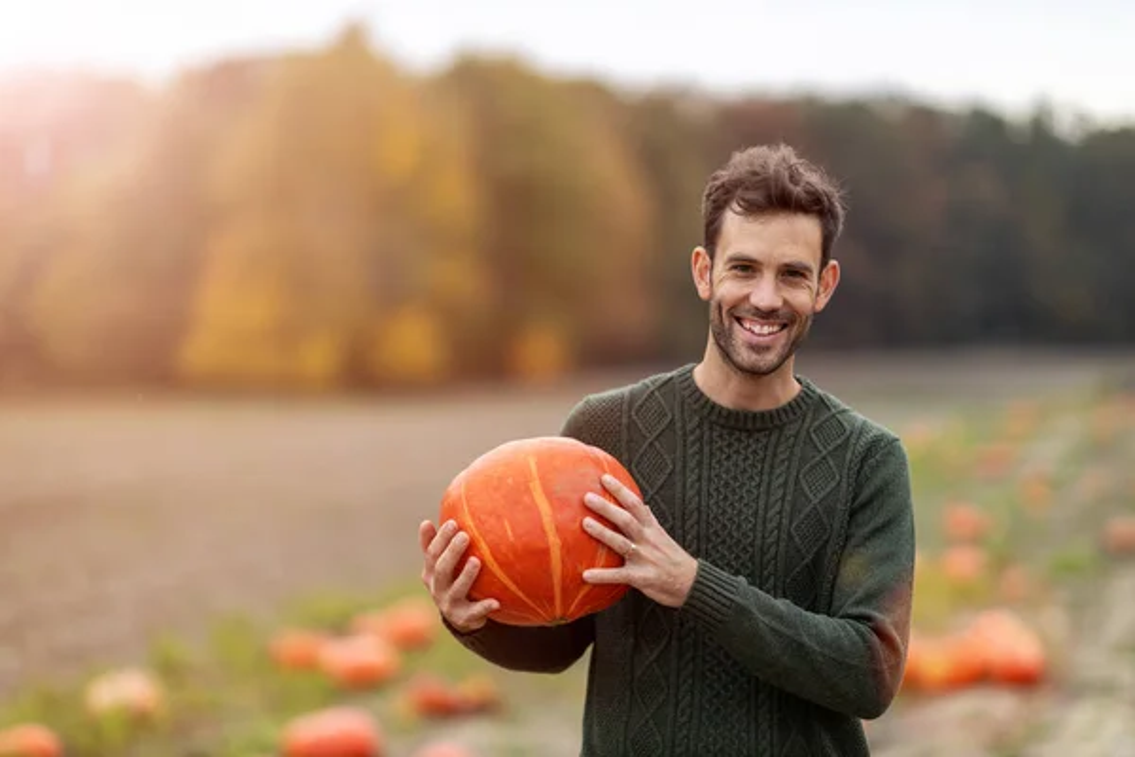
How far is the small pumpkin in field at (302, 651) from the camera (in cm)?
676.6
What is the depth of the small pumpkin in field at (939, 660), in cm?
601.2
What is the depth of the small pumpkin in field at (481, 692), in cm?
603.9
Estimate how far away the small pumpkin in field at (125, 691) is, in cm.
578.9
